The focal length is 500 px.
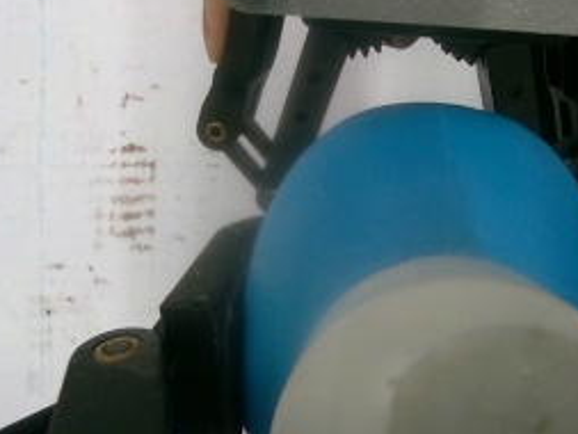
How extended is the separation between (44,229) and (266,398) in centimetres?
32.2

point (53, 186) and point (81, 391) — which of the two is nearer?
point (81, 391)

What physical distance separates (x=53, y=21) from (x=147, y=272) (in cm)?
17.7

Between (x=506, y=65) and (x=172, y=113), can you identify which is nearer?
(x=506, y=65)

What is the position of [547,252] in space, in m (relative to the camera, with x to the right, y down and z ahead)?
(0.038, 0.005, 0.069)

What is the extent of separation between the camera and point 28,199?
0.357 m

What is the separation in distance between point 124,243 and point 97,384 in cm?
29.3

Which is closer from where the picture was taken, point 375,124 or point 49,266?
point 375,124

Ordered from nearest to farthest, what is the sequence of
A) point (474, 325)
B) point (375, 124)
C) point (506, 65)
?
point (474, 325) → point (375, 124) → point (506, 65)

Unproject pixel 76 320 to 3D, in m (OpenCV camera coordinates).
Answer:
(-0.142, 0.071, 0.356)

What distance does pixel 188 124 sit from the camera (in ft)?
1.121

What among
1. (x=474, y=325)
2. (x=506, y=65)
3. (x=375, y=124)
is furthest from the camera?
(x=506, y=65)

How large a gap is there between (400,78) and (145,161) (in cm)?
17.9

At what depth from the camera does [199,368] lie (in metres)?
0.078

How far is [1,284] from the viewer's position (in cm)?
36.1

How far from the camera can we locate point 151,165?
1.134ft

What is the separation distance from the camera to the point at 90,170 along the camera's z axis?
0.351 metres

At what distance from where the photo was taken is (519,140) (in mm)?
78

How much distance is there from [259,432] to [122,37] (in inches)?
12.76

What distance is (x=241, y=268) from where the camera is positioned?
0.090m

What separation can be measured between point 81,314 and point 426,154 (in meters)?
0.331

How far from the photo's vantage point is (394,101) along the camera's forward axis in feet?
1.067

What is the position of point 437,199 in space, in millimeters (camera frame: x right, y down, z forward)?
(22, -2, 70)
